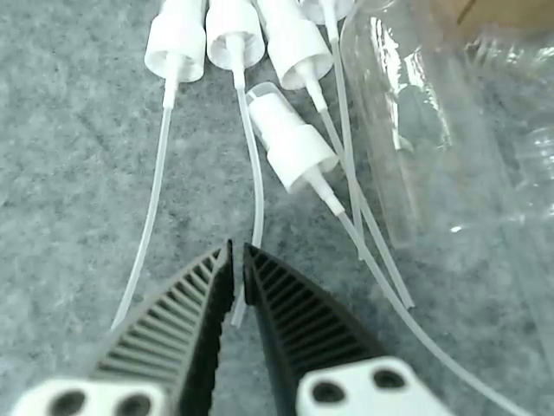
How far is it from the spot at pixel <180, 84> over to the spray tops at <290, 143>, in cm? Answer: ~5.7cm
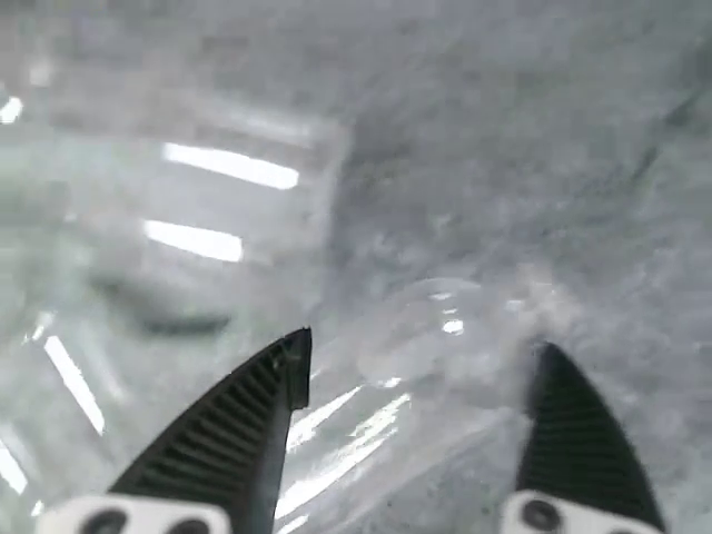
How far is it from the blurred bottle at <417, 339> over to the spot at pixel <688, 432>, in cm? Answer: ~9.3cm
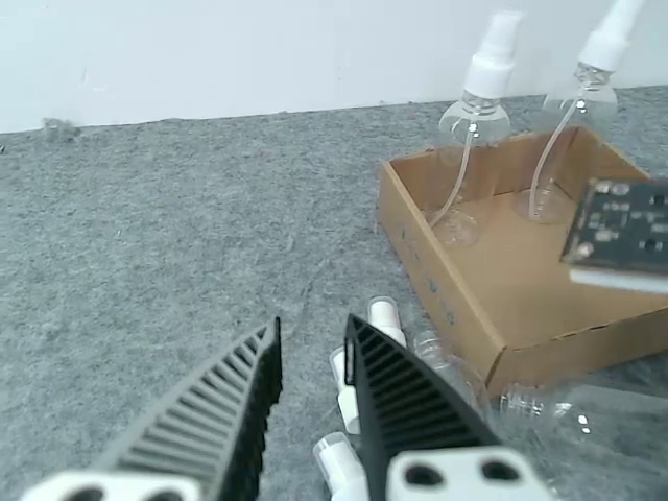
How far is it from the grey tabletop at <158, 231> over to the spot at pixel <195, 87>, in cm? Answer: ~20.2cm
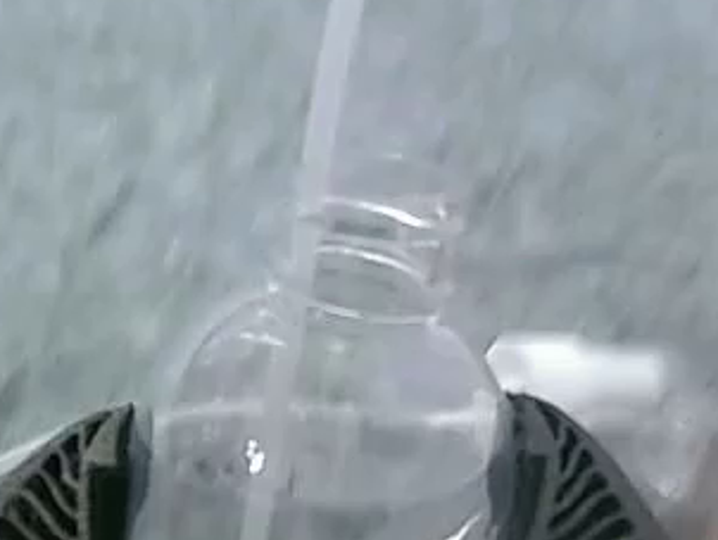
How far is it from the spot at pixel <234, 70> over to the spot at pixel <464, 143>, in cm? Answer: ~6.7cm
